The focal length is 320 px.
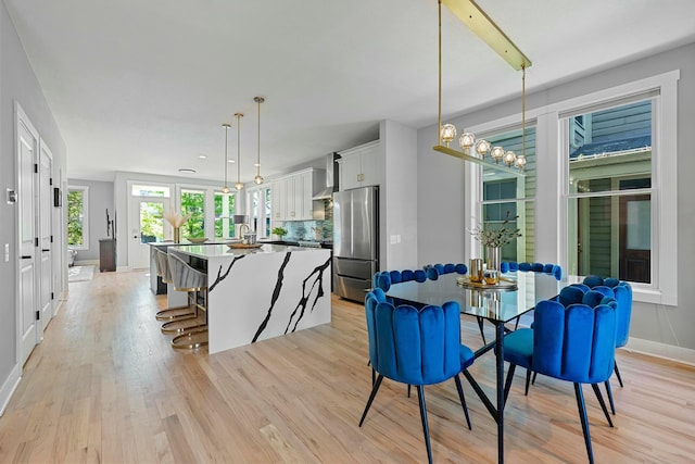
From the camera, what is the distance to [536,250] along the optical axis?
3686 mm

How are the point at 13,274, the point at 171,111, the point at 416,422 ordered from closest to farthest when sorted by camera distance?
the point at 416,422, the point at 13,274, the point at 171,111

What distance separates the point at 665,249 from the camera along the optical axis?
112 inches

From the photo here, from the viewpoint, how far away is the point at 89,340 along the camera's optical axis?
132 inches

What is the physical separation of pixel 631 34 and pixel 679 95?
0.75 m

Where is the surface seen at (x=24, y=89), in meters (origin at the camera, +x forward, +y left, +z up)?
(2.78, 2.77, 1.22)

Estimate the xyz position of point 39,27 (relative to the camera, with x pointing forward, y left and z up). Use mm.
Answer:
(2449, 2325, 1542)

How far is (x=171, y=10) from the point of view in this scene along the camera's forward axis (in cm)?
226

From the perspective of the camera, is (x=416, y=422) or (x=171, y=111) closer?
(x=416, y=422)

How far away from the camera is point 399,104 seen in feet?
13.1

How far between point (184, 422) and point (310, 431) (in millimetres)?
773

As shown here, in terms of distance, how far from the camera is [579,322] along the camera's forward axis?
159 centimetres

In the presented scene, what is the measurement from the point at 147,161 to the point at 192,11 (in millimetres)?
6042

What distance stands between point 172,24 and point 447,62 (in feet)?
7.53

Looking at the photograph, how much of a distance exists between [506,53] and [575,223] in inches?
78.1

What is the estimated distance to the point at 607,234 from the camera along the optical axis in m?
3.29

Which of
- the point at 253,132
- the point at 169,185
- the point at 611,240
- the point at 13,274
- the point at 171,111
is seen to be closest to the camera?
the point at 13,274

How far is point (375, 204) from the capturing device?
4.74m

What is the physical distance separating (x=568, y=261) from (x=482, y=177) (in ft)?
4.64

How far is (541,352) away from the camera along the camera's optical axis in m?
1.71

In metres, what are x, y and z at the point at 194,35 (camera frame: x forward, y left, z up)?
(2.55, 1.20, 1.54)

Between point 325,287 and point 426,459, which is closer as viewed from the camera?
point 426,459

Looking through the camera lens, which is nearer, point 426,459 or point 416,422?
point 426,459
